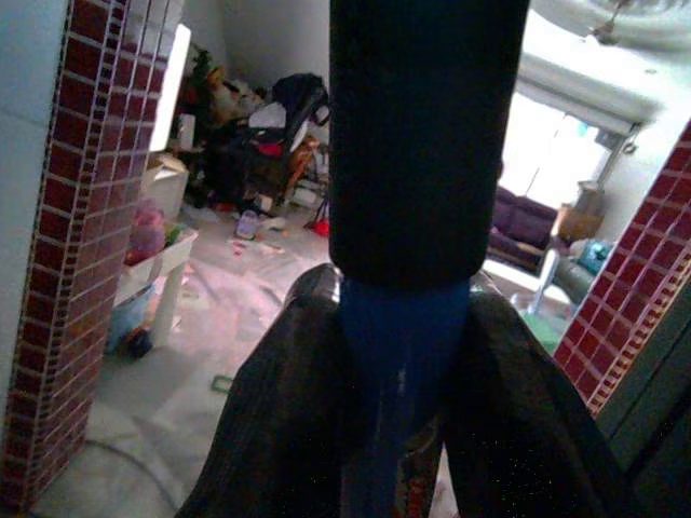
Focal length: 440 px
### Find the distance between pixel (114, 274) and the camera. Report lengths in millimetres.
843

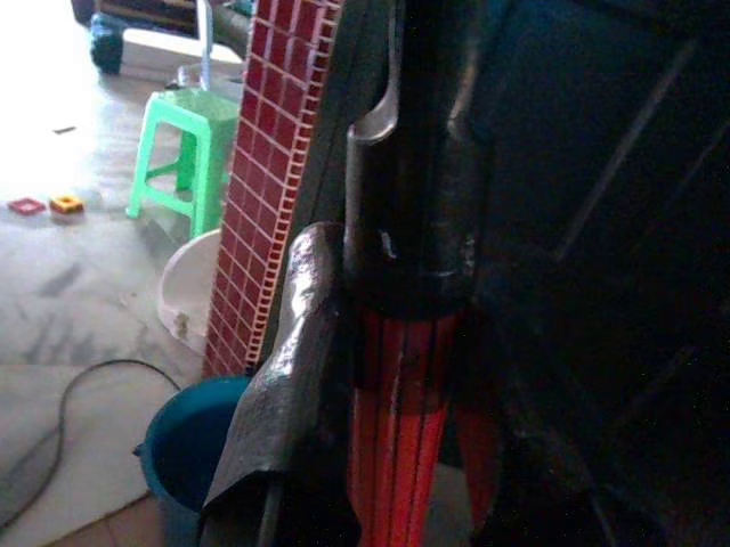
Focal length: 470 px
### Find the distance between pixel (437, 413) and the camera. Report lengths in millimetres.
93

